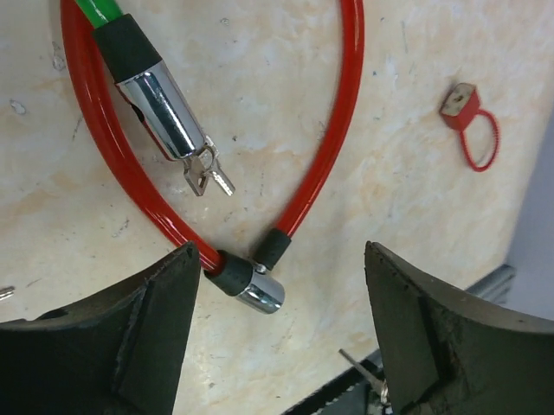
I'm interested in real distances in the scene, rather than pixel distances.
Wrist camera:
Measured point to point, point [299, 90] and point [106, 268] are 6 inches apart.
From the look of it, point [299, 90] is 8 inches from the camera.
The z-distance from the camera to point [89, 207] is 6 inches.
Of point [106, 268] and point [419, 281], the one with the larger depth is point [106, 268].
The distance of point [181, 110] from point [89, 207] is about 3 inches.
